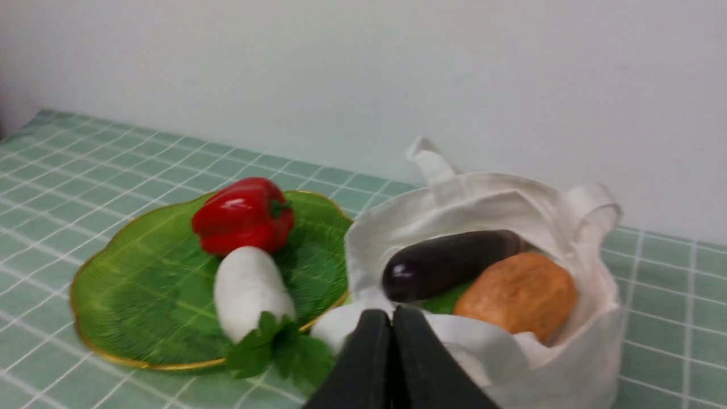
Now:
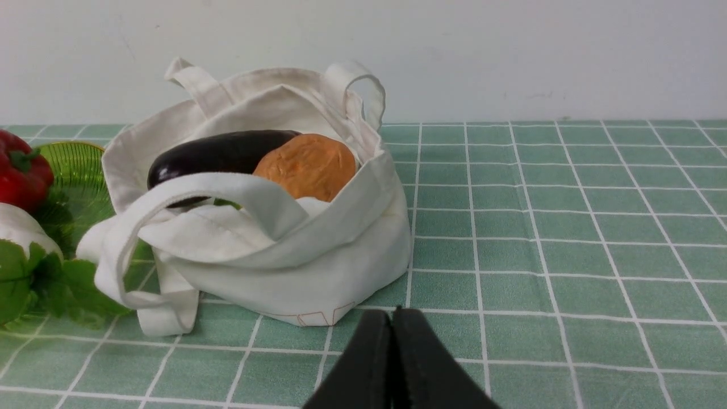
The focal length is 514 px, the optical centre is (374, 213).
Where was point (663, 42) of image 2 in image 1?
out of view
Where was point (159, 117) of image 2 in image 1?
[395, 201]
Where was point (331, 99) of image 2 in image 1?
[566, 219]
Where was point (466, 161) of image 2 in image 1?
[689, 293]
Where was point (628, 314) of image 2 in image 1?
out of view
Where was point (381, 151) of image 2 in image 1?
[615, 304]
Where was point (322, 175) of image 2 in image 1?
[543, 307]
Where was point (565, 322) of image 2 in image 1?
out of view
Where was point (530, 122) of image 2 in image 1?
out of view
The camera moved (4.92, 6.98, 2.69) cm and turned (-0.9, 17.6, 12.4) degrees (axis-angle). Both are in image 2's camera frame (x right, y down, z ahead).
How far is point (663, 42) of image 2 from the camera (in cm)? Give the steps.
Match in image 1: out of view, so can't triangulate
Estimated depth ≈ 51.5 cm
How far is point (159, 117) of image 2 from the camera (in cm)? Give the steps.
Match in image 1: (395, 201)
Lens distortion: small
With the camera's turn undone = (395, 201) rotated by (0.9, -17.6, -12.4) degrees = (231, 206)
Parallax in y = 206 − 117 = 89 px
Pixels from centre = 206 − 213 = -7 px
Depth = (focal length × move down − pixels from centre × move ahead) / parallax = (514 × 6.98 − (-7) × 2.69) / 89 = (3587.72 − (-18.83)) / 89 = 3606.55 / 89 = 40.5 cm
